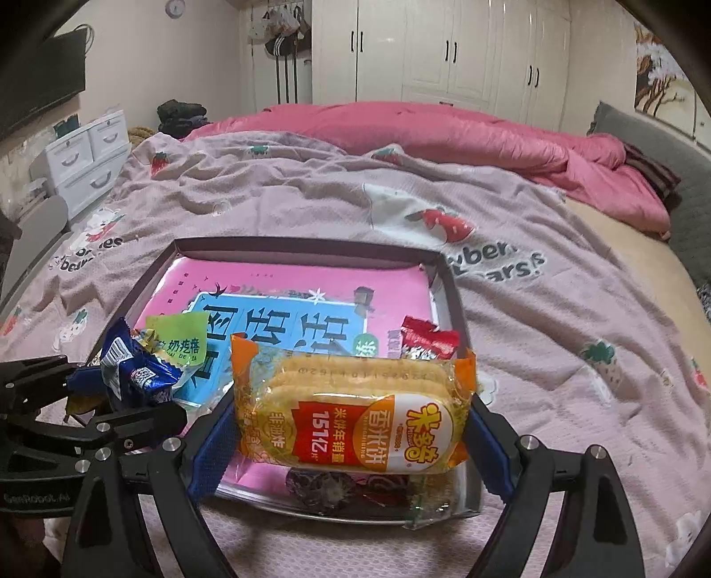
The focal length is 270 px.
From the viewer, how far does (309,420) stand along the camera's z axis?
3.45 inches

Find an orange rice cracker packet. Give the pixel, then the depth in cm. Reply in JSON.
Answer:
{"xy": [355, 417], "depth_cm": 8.7}

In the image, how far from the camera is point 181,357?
0.18m

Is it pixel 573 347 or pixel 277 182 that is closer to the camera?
pixel 573 347

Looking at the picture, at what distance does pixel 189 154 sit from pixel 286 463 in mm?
623

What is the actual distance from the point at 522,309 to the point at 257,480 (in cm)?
25.6

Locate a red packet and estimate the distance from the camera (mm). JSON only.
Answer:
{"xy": [426, 343], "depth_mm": 158}

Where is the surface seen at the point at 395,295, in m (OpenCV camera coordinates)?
(0.039, -0.014, 0.246)

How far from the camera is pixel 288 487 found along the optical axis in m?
0.12

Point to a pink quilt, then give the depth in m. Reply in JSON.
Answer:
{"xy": [422, 133], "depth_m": 0.523}

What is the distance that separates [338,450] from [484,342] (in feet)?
0.57

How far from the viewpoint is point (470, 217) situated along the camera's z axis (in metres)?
0.35

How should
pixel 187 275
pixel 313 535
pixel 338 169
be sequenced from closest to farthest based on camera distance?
pixel 313 535, pixel 187 275, pixel 338 169

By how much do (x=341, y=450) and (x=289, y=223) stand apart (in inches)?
11.88

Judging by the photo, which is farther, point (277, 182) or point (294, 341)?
point (277, 182)

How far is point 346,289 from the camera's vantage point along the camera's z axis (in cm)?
25.2

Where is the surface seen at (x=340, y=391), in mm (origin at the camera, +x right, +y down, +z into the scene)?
(-4, 27, 90)

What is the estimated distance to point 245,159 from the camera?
45.5 cm

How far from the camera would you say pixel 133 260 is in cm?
26.7

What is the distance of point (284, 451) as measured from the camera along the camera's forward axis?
0.292 feet
